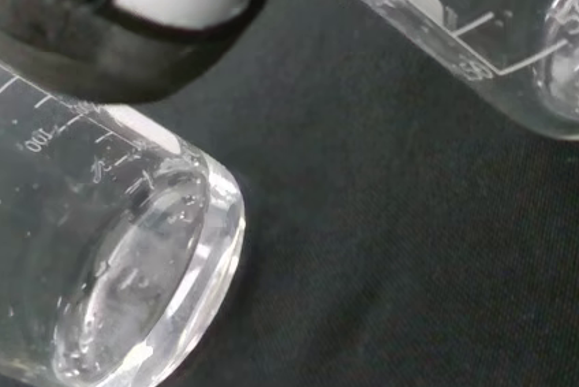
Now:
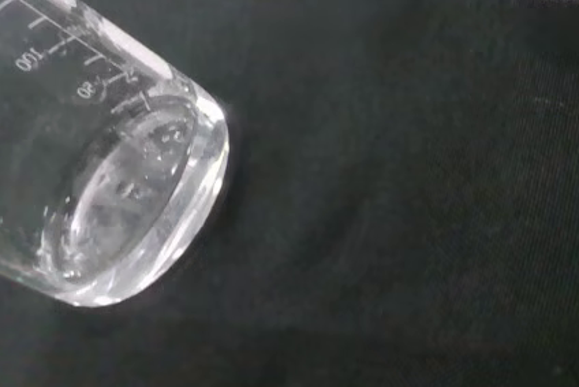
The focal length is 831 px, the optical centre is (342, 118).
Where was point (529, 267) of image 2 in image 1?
[568, 357]
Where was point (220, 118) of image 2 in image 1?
[234, 192]
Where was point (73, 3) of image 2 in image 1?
hidden
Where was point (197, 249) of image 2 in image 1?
[211, 339]
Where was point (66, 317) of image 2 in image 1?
out of view
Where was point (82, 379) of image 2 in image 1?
out of view
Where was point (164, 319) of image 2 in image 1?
out of view
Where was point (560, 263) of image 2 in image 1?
out of view
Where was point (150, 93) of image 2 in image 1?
[161, 170]
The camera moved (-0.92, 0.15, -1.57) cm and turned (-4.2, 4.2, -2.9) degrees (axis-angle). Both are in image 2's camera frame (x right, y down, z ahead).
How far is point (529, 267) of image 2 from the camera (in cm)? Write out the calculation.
Same point in image 1: (568, 357)
Lens distortion: small
Corrected for the turn = (568, 357) rotated by (4.2, -4.2, 2.9) degrees = (490, 298)
Disparity in x = 490 - 529 = -39 px
Pixels from centre = 490 - 342 = 148 px
Depth = (focal length * move right - pixels from centre * move ahead) / disparity = (831 * (-0.92) - 148 * (-1.57)) / (-39) = (-764.52 - (-232.36)) / (-39) = -532.16 / (-39) = 13.6 cm
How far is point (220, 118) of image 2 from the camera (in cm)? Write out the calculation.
Same point in image 1: (234, 192)
Lens distortion: small
Corrected for the turn = (234, 192) rotated by (4.2, -4.2, 2.9) degrees = (170, 124)
Disparity in x = 170 - 220 = -50 px
Pixels from centre = 170 - 342 = -172 px
Depth = (focal length * move right - pixels from centre * move ahead) / disparity = (831 * (-0.92) - (-172) * (-1.57)) / (-50) = (-764.52 - 270.04) / (-50) = -1034.56 / (-50) = 20.7 cm
